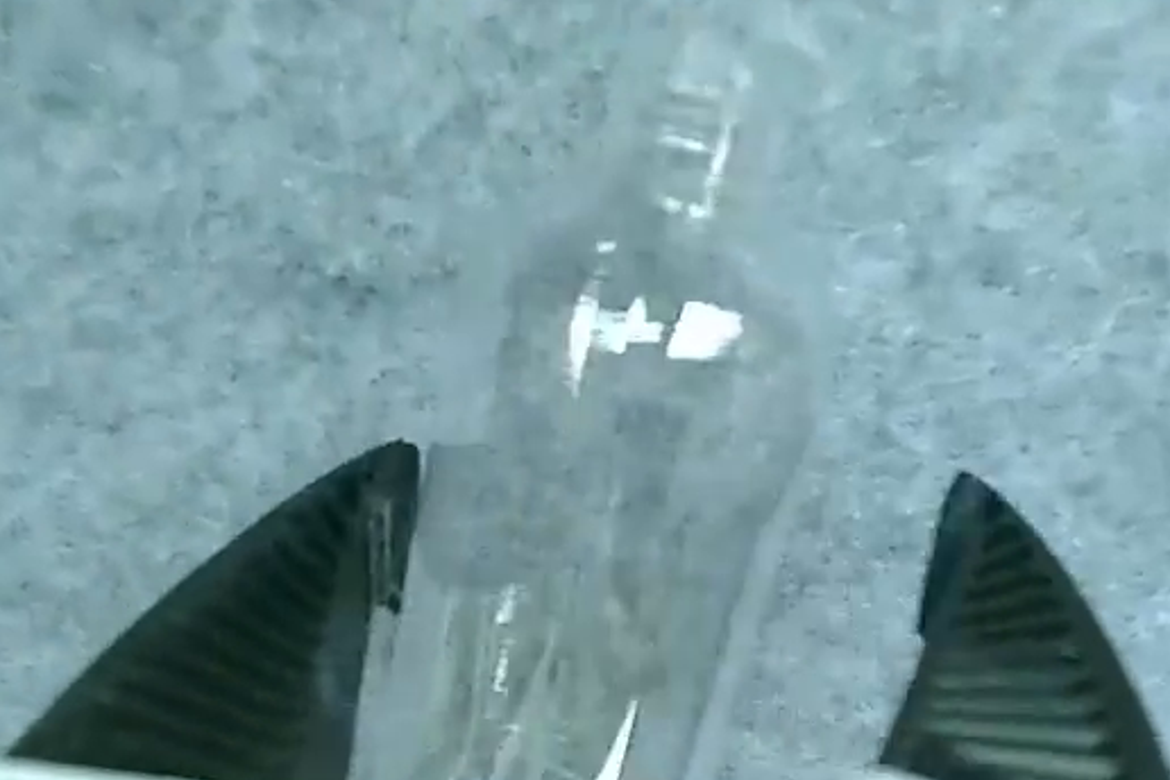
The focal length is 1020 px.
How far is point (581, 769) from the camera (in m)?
0.161
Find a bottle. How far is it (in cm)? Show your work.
Position in the image: (543, 681)
Opposite edges: (491, 417), (782, 497)
Size in the image = √((782 − 491)² + (497 − 417)²) = 302 px
Actual size ≈ 4.2 cm
Depth = focal length × actual size ÷ size in the image = 1020 × 4.2 ÷ 302 = 14.2 cm
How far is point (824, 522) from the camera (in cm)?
14.3
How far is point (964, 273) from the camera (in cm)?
12.8
